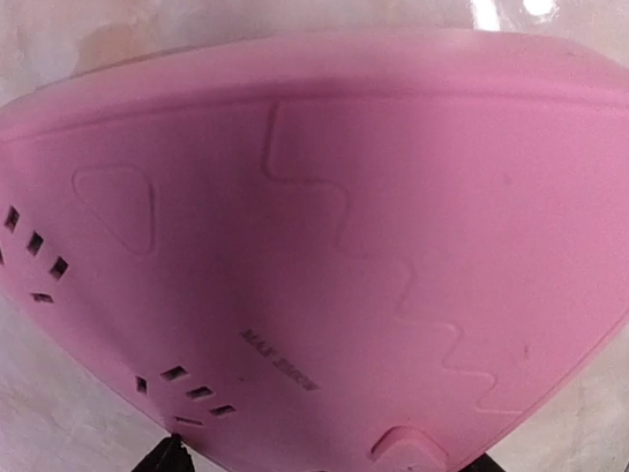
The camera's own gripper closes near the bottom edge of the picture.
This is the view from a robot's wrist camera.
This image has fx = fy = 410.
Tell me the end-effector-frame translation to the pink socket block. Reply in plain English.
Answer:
0.1 inches right, 2.6 inches up and 0.7 inches back to get there.
